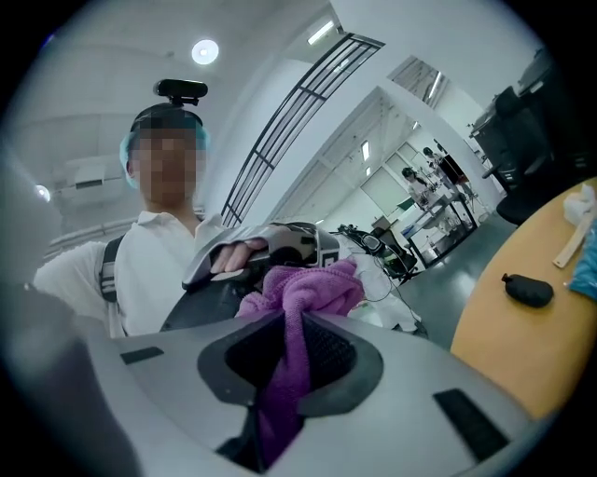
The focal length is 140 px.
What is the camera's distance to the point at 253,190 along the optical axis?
9.398ft

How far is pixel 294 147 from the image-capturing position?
2.088 m

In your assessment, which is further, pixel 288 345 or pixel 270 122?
pixel 270 122

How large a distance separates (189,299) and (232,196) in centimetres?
343.4

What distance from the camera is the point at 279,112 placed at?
81.10 inches

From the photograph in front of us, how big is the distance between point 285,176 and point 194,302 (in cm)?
252.2

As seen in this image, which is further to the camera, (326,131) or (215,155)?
(215,155)

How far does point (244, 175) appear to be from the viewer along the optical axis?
2771mm

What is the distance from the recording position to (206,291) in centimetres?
11.0

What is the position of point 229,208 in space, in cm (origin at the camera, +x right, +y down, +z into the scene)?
(-161.0, -78.5, 323.5)

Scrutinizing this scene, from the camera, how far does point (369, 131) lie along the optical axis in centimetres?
259.0

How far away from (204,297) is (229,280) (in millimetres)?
27

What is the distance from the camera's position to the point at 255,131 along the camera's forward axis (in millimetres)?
2340

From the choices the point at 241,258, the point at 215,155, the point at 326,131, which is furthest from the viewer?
the point at 215,155

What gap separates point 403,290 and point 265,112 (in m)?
3.757

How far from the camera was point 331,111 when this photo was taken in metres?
1.605

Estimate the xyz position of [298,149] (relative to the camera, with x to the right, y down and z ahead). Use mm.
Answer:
(74, -1482, 2064)
